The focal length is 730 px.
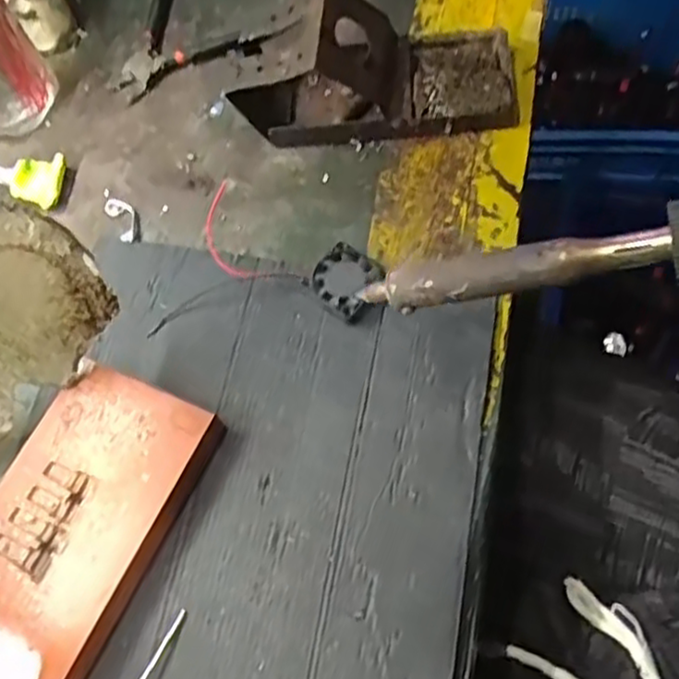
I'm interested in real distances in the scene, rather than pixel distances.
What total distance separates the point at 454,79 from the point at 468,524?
10.99 inches

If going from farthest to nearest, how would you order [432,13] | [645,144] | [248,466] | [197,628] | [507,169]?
[645,144]
[432,13]
[507,169]
[248,466]
[197,628]

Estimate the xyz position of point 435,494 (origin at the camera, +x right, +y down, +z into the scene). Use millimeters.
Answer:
(50, 81, 380)

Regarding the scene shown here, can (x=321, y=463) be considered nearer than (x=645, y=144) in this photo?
Yes

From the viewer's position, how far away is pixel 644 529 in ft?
1.356

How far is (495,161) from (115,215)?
0.827 feet

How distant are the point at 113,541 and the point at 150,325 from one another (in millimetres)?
138

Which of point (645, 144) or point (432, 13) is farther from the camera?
point (645, 144)

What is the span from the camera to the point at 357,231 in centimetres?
46.2

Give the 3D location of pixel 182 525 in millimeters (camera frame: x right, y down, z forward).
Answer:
(-84, 100, 393)

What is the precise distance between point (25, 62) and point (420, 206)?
29.2cm

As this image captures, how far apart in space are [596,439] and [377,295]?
18.1 cm

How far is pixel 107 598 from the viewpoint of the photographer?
358 millimetres

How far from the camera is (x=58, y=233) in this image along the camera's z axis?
359 millimetres

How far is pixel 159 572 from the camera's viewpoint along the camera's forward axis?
15.06 inches

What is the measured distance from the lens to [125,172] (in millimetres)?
508

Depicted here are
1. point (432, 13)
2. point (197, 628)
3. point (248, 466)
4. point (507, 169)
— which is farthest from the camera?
point (432, 13)

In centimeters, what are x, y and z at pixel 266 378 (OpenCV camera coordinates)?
(-4.2, 2.2, 42.4)

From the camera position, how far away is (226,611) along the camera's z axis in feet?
1.208

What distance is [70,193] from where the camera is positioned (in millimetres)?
513

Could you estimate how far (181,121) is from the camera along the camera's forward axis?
52.0 cm

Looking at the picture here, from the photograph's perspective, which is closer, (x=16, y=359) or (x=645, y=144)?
(x=16, y=359)
